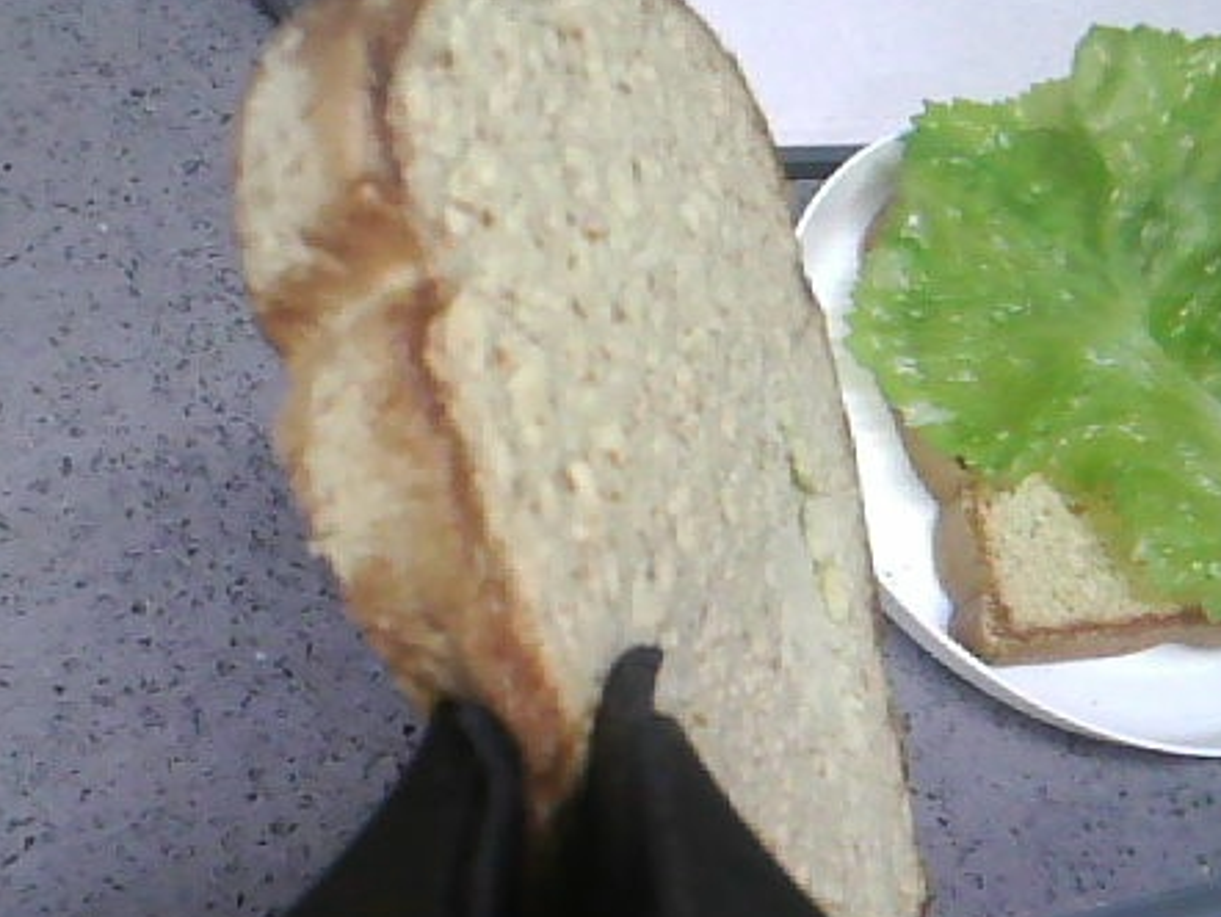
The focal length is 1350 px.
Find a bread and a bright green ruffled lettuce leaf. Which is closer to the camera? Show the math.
Bread: pixel (562, 435), depth ≈ 12.1 cm
Bright green ruffled lettuce leaf: pixel (1092, 280), depth ≈ 32.9 cm
Comparison: 12.1 < 32.9
Closer: bread
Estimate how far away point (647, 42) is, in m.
0.150
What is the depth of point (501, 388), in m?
0.114
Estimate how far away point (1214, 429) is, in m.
0.319
